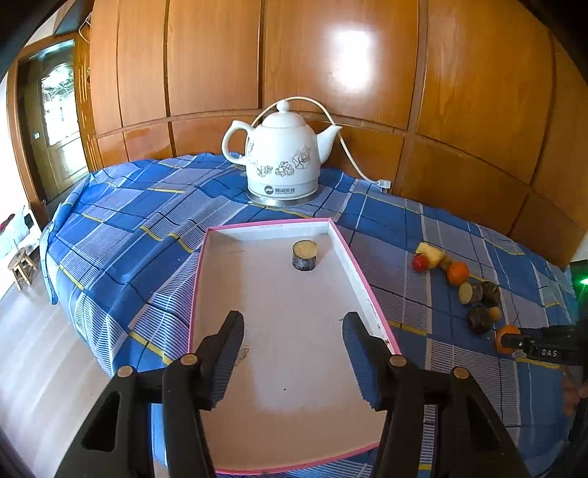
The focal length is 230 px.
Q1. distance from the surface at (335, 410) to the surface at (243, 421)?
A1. 8.1 cm.

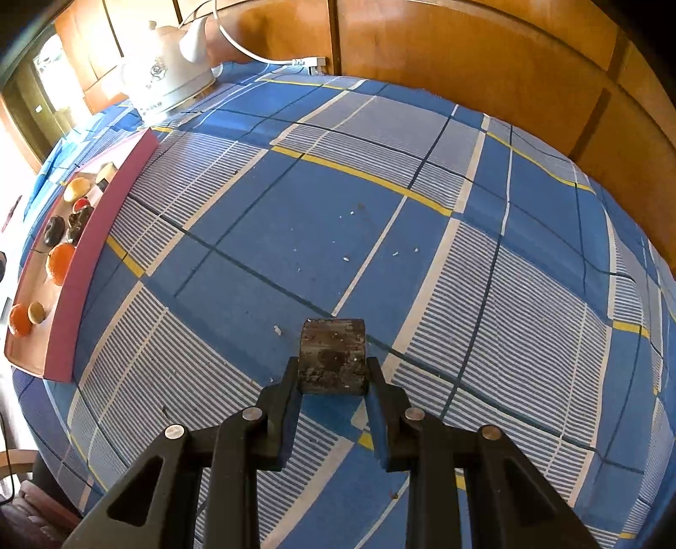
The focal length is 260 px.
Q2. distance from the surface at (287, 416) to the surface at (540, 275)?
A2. 18.6 cm.

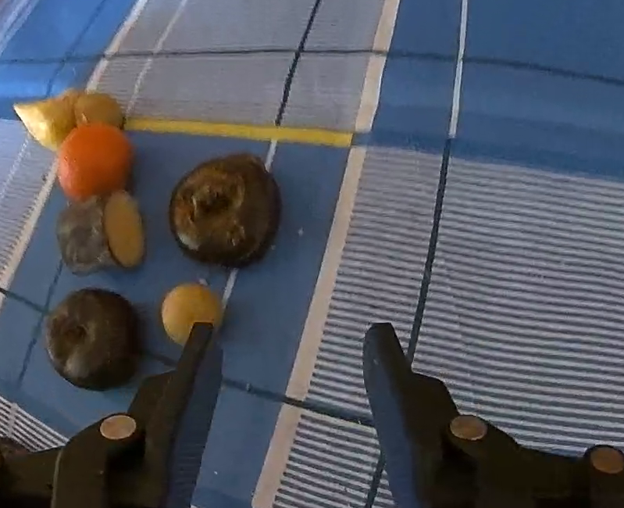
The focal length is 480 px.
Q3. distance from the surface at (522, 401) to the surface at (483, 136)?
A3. 10.4 cm.

